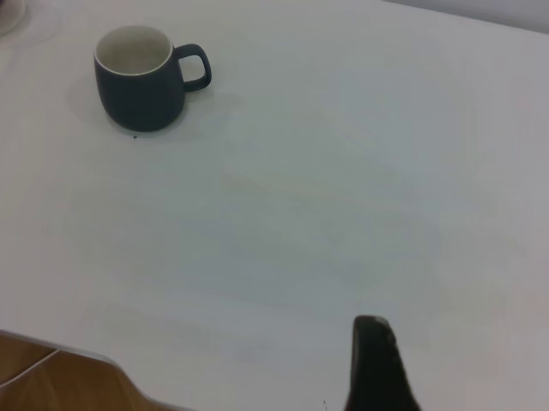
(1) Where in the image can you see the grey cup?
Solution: (141, 81)
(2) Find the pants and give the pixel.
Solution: I don't see the pants anywhere in the frame.
